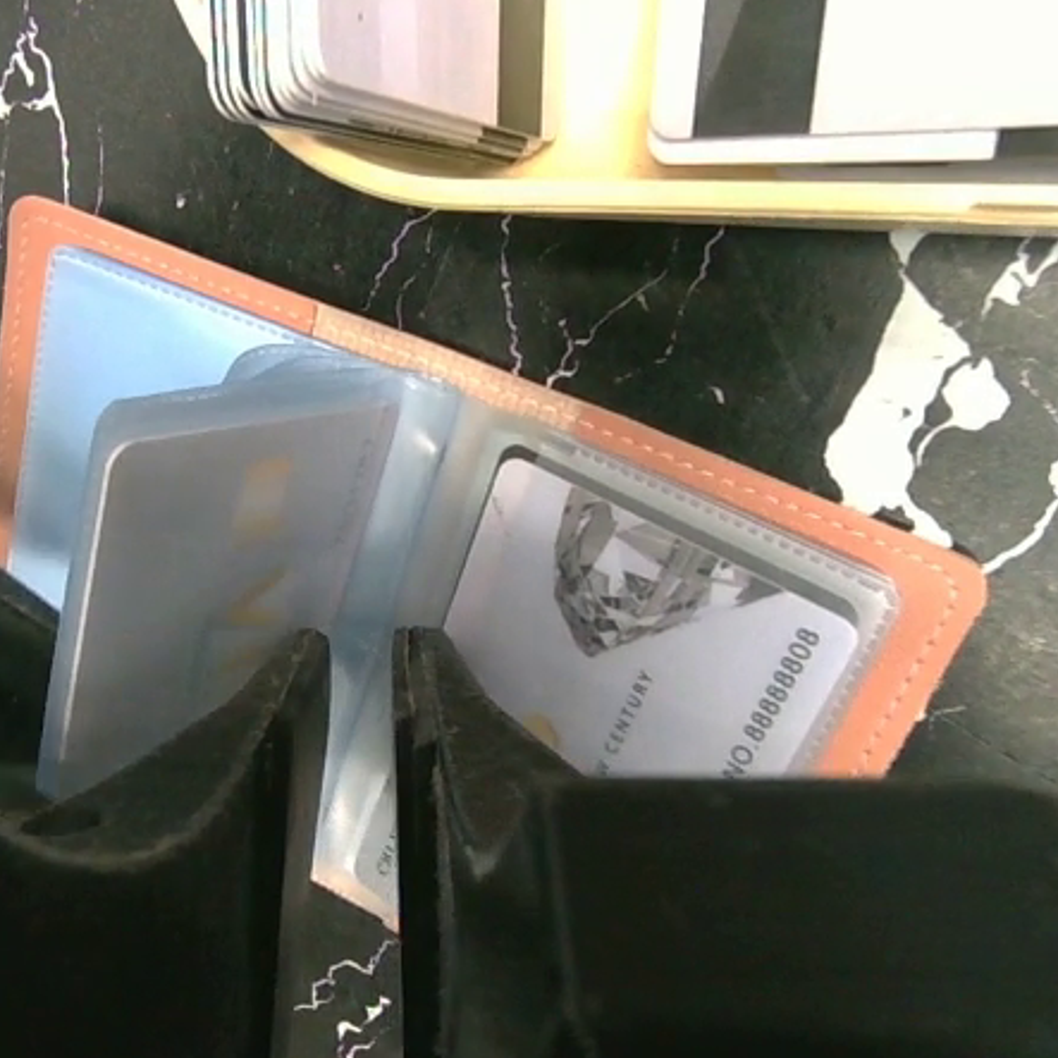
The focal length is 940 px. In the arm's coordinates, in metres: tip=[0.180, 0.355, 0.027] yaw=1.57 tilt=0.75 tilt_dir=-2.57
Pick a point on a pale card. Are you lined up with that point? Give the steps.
Pale card: pixel (218, 555)
Spot straight below the gripper: (367, 638)
Offset right in the image ≈ -0.006 m
Offset up in the image ≈ 0.021 m
Image right, in the arm's axes = (cos(yaw), sin(yaw)) = (cos(1.57), sin(1.57)) = (0.001, 1.000)
Image up, in the arm's axes = (-sin(yaw), cos(yaw)) = (-1.000, 0.001)
Move = offset right × image right + offset up × image up = -0.006 × (0.001, 1.000) + 0.021 × (-1.000, 0.001) = (-0.021, -0.006) m
Target = tip + move = (0.180, 0.355) + (-0.021, -0.006) = (0.159, 0.349) m
Length of the move = √((-0.021)² + (-0.006)²) = 0.022 m
Lined up (within 0.02 m)? 0.022 ≥ 0.02, so no
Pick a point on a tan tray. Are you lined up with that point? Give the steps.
Tan tray: pixel (600, 185)
Spot straight below the gripper: (367, 638)
Offset right in the image ≈ 0.042 m
Offset up in the image ≈ 0.065 m
Image right, in the arm's axes = (cos(yaw), sin(yaw)) = (cos(1.57), sin(1.57)) = (0.001, 1.000)
Image up, in the arm's axes = (-sin(yaw), cos(yaw)) = (-1.000, 0.001)
Move = offset right × image right + offset up × image up = 0.042 × (0.001, 1.000) + 0.065 × (-1.000, 0.001) = (-0.065, 0.042) m
Target = tip + move = (0.180, 0.355) + (-0.065, 0.042) = (0.115, 0.397) m
Length of the move = √((-0.065)² + 0.042²) = 0.077 m
Lined up (within 0.02 m)? 0.077 ≥ 0.02, so no
